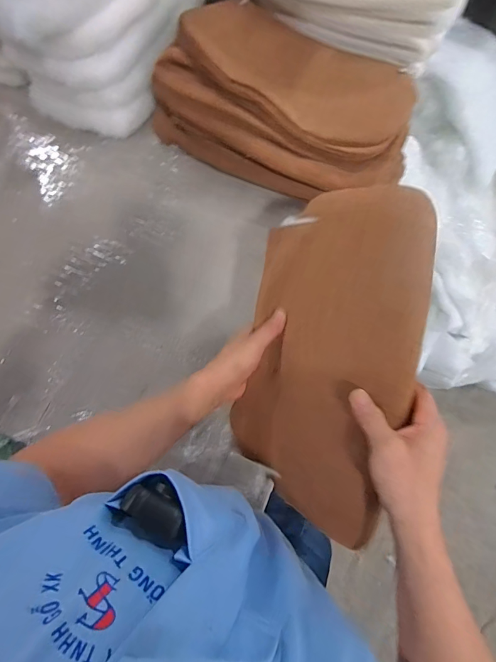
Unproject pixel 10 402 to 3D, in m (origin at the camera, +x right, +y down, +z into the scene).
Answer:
(-0.421, 0.127, 0.675)

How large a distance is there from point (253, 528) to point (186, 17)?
2.814 feet

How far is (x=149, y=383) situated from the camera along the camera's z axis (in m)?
0.691

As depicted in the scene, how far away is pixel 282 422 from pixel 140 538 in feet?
0.983

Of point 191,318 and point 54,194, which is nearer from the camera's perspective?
point 191,318

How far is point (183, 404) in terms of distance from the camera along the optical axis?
46.9cm

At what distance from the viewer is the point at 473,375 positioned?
122.5 cm

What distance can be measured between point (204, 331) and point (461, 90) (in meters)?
1.210

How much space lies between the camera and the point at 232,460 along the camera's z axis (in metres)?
0.661

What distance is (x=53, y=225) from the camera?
0.779 m

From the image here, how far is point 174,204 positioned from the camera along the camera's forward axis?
804 millimetres

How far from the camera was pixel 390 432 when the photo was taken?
37.1 centimetres

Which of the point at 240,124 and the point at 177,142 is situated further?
the point at 177,142

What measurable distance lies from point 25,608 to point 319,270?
399 mm

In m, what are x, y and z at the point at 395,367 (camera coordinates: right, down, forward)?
(0.154, 0.038, 0.396)

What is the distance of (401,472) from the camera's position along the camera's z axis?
0.358 m

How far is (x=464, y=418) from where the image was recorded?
4.374 ft

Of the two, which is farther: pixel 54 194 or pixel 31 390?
pixel 54 194

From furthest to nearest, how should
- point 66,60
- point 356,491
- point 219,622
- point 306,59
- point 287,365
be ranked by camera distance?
point 306,59, point 66,60, point 287,365, point 356,491, point 219,622

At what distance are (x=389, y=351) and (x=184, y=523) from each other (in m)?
0.261

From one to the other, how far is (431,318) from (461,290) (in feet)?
0.383

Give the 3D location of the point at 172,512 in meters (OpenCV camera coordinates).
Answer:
(-0.055, 0.131, 0.276)

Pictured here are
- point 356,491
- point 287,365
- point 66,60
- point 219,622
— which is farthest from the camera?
point 66,60
